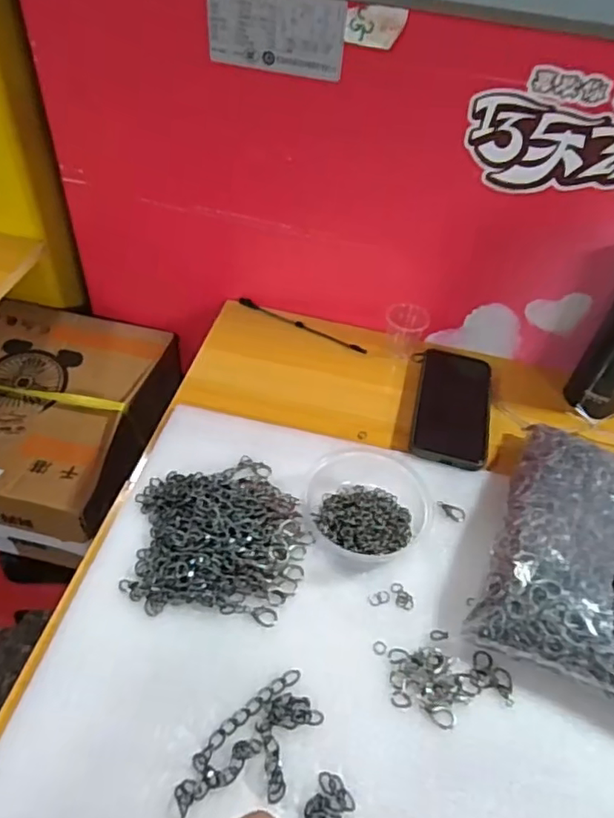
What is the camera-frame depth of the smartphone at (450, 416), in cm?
66.2
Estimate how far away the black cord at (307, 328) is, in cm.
75.8
